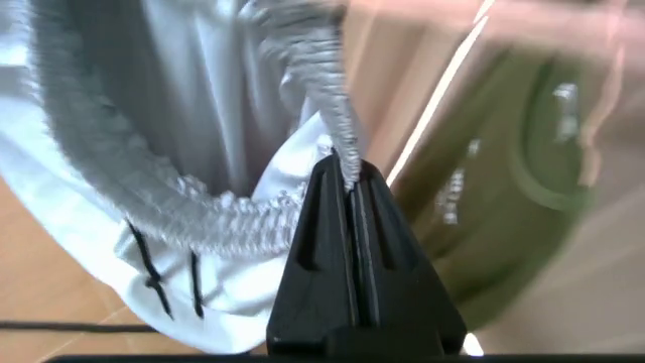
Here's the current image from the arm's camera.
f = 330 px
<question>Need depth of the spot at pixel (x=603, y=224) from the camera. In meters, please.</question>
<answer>0.561 m</answer>
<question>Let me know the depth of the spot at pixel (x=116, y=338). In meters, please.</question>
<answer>0.939 m</answer>
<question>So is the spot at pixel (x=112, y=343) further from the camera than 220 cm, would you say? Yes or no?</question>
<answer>No</answer>
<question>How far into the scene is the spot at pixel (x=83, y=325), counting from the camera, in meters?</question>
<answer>0.947 m</answer>
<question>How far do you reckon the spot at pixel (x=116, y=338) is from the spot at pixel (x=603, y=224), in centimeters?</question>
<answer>119.8 cm</answer>
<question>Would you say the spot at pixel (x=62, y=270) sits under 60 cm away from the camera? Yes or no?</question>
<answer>No</answer>
